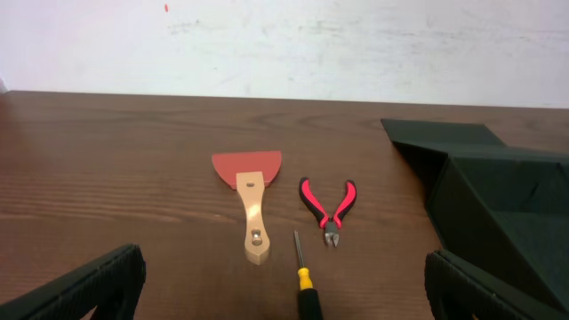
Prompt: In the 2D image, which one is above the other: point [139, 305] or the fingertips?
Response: the fingertips

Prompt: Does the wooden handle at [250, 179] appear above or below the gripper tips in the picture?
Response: above

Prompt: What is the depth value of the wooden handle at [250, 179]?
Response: around 366 millimeters

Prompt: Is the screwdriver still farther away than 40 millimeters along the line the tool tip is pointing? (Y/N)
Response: Y

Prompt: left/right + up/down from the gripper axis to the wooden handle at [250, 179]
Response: 46 millimeters left; 110 millimeters down

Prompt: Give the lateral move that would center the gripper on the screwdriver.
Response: 19 millimeters right

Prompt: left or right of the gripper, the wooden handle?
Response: left

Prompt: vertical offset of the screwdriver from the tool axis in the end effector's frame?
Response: 139 millimeters down

